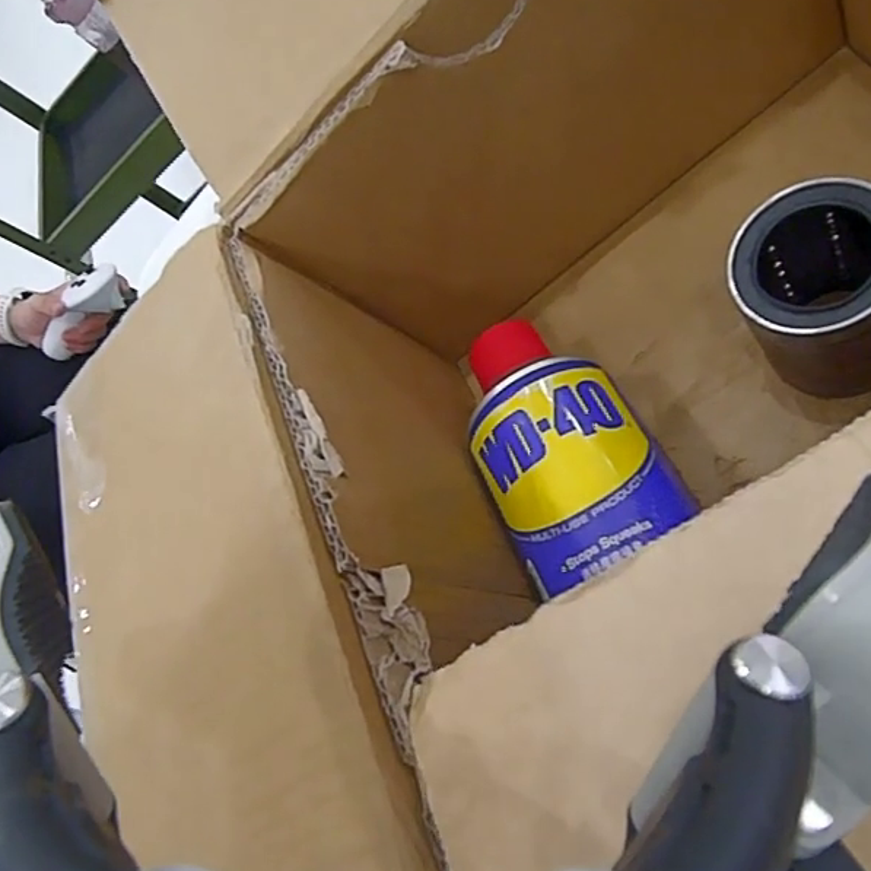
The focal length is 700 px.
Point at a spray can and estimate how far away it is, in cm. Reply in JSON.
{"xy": [582, 489], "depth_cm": 24.2}
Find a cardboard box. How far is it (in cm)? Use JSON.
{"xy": [490, 18], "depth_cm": 22.3}
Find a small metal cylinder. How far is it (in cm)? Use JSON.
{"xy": [822, 264], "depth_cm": 22.9}
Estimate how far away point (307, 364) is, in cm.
23.0
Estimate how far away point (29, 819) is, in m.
0.07
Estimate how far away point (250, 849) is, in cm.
17.5
